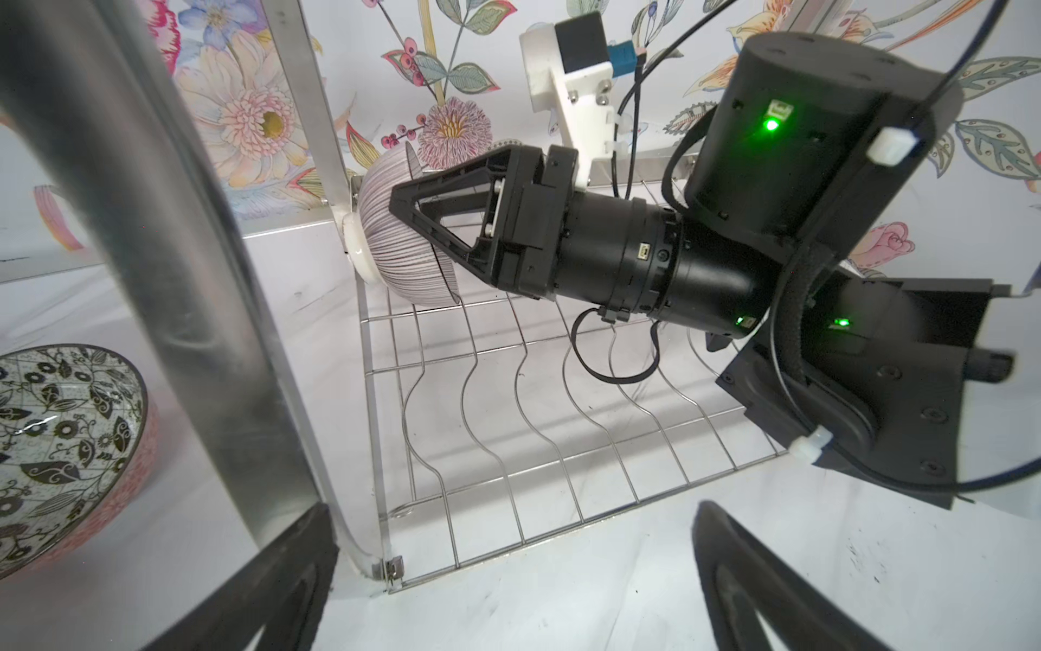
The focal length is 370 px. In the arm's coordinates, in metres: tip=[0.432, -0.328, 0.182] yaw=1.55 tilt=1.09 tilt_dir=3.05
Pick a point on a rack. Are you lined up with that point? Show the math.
Rack: at (533, 451)
Going straight down, the gripper lands at: (473, 569)
Error right in the picture ~ 0.041 m
Error up in the picture ~ 0.071 m
Picture right, in the arm's axes = (cos(yaw), sin(yaw)) = (cos(1.55), sin(1.55)) = (0.021, 1.000)
Picture up, in the arm's axes = (-sin(yaw), cos(yaw)) = (-1.000, 0.021)
Move = error right * picture right + error up * picture up = 0.041 * (0.021, 1.000) + 0.071 * (-1.000, 0.021) = (-0.070, 0.042) m
New position = tip + move = (0.432, -0.328) + (-0.070, 0.042) = (0.362, -0.286) m
Distance to move = sqrt((-0.070)**2 + 0.042**2) = 0.082 m
Lined up (within 0.02 m)? 0.082 >= 0.02, so no
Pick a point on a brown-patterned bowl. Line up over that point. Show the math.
Brown-patterned bowl: at (81, 489)
Going straight down, the gripper lands at: (473, 569)
Error right in the picture ~ -0.237 m
Error up in the picture ~ 0.037 m
Picture right, in the arm's axes = (cos(yaw), sin(yaw)) = (cos(1.55), sin(1.55)) = (0.021, 1.000)
Picture up, in the arm's axes = (-sin(yaw), cos(yaw)) = (-1.000, 0.021)
Move = error right * picture right + error up * picture up = -0.237 * (0.021, 1.000) + 0.037 * (-1.000, 0.021) = (-0.042, -0.236) m
New position = tip + move = (0.432, -0.328) + (-0.042, -0.236) = (0.390, -0.564) m
Distance to move = sqrt((-0.042)**2 + (-0.236)**2) = 0.240 m
Lined up already (within 0.02 m)? 0.240 >= 0.02, so no
